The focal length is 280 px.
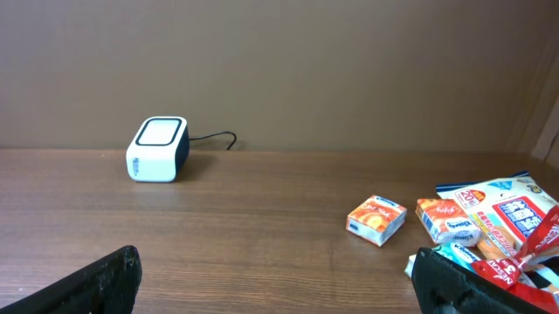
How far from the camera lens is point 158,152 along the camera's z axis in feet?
1.62

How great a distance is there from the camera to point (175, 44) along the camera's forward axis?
0.56 m

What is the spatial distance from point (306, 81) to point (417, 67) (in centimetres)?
22.2

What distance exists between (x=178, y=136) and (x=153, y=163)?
0.07m

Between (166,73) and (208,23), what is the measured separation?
13.6cm

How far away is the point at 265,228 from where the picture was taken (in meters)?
0.40

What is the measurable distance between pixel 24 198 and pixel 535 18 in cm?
95.8

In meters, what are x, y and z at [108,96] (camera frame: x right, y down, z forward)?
(-0.365, -0.131, 0.611)

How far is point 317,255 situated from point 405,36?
1.461 ft

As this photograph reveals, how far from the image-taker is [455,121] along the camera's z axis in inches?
23.76

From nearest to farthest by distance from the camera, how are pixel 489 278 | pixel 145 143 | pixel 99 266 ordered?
pixel 99 266, pixel 489 278, pixel 145 143

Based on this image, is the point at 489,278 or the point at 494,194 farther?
the point at 494,194

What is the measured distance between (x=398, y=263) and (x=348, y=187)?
0.579ft

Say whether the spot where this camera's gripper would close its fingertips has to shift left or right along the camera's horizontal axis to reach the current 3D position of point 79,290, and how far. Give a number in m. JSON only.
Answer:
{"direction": "left", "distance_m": 0.047}

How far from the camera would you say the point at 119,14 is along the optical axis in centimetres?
54.1

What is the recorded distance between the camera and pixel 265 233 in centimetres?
38.9

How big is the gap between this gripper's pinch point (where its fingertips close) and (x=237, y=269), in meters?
0.26

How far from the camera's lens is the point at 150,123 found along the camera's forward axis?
55.1 cm

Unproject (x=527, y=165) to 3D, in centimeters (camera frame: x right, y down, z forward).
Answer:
(51.1, 1.8, 57.0)

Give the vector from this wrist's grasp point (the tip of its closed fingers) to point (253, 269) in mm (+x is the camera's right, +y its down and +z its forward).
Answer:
(-27, 97, 237)

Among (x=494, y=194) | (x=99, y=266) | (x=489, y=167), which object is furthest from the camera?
(x=489, y=167)

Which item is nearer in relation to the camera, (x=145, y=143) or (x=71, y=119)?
(x=145, y=143)

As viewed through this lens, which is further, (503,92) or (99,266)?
(503,92)

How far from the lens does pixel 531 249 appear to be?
0.977 feet

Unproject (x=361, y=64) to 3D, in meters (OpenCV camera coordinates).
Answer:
(0.168, -0.183, 0.563)

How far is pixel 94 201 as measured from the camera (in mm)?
457

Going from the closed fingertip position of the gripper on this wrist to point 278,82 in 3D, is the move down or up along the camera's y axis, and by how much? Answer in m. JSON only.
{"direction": "up", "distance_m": 0.188}
